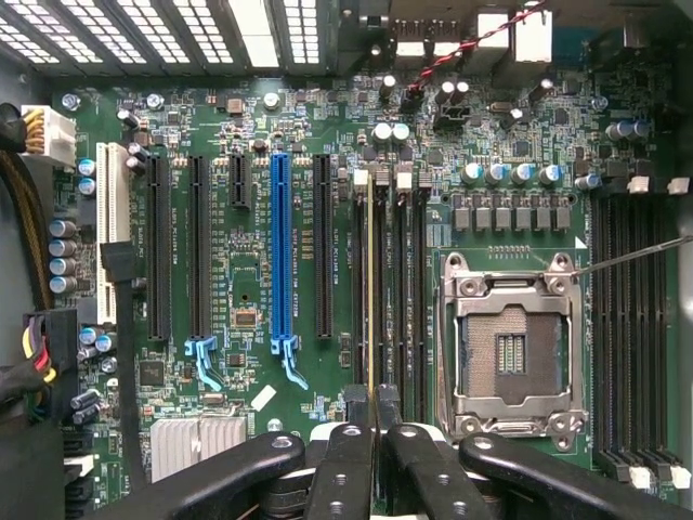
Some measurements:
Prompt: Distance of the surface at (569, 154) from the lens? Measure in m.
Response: 0.224 metres

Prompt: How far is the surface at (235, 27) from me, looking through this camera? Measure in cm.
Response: 17.5 centimetres

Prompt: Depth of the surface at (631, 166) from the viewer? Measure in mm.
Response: 224 millimetres

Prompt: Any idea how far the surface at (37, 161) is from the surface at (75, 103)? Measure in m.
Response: 0.036 metres

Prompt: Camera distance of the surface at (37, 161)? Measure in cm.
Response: 20.3 centimetres

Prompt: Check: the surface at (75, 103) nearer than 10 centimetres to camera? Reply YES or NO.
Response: NO

